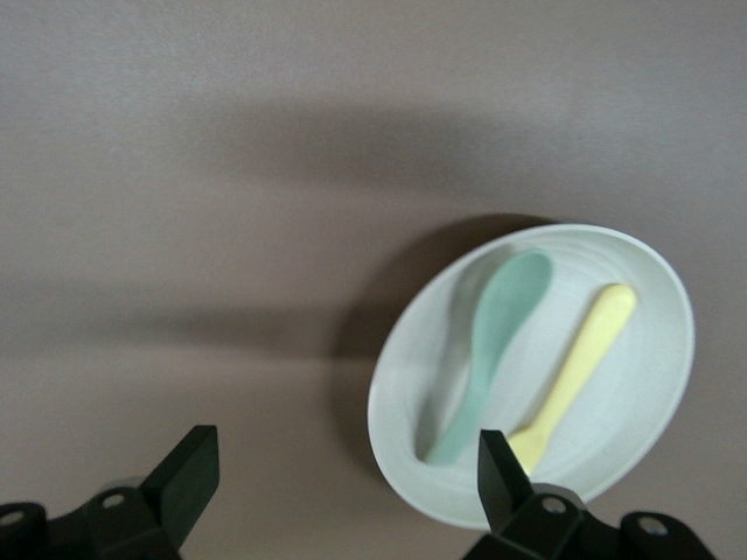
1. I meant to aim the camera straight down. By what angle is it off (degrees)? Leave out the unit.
22
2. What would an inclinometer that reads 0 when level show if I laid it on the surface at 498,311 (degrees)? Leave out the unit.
5
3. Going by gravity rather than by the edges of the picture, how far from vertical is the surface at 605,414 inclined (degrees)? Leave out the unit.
80
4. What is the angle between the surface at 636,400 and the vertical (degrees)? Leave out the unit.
56
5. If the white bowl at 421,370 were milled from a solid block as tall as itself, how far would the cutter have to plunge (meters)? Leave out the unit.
0.022
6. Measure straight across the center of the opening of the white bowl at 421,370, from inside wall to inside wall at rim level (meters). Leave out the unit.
0.194
